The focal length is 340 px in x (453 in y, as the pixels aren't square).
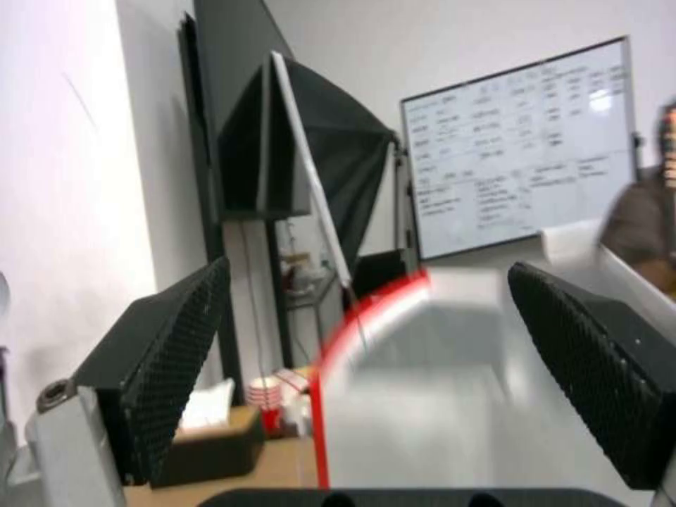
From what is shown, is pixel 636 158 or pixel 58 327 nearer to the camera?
pixel 58 327

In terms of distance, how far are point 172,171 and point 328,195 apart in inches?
20.43

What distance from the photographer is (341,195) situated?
1.227 meters

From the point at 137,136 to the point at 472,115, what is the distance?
2.103 meters

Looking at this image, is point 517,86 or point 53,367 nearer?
point 53,367

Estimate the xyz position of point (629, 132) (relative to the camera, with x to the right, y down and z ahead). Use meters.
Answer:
(1.896, -0.605, 2.192)

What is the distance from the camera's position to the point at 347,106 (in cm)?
123.9

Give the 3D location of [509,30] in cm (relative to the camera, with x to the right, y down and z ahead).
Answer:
(114.5, -113.3, 225.4)

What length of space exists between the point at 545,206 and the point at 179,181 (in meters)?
2.302

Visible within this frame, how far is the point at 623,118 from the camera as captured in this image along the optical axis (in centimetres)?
218.8

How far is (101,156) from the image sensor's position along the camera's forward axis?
0.759 meters

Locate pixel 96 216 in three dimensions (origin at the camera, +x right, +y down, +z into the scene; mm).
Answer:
(-552, -68, 769)

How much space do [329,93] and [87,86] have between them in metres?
0.718

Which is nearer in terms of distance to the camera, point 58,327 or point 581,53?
point 58,327

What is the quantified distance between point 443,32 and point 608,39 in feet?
3.439

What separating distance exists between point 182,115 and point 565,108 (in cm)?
235.7

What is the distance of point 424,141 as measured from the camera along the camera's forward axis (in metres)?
2.339

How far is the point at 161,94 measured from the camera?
2.809 ft

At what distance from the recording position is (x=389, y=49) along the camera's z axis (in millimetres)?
2367

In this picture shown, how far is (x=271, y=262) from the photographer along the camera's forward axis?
1.345 metres

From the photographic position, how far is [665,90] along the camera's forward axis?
7.125ft
